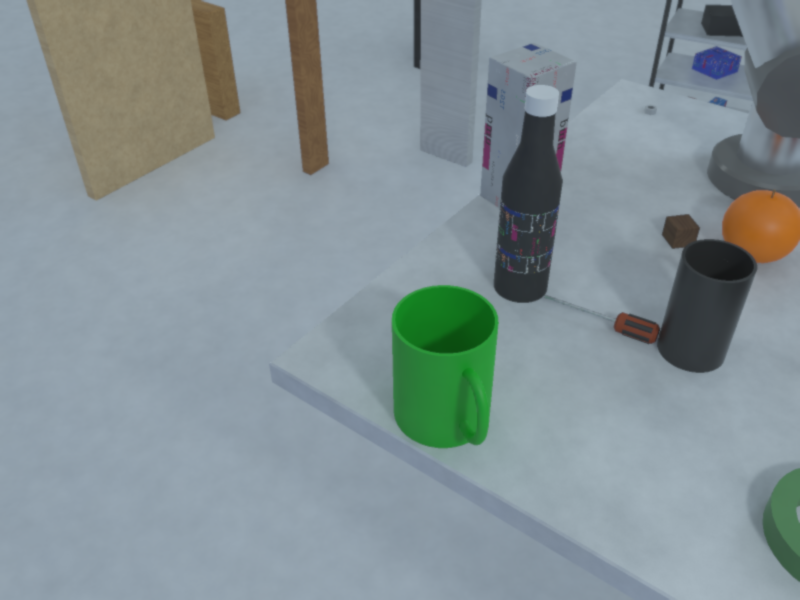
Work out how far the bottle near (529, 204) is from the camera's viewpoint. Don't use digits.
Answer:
Seventy-seven centimetres.
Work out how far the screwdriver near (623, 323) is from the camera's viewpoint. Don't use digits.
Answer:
Eighty centimetres.
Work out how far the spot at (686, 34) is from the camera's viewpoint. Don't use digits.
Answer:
Two hundred fifty-three centimetres.
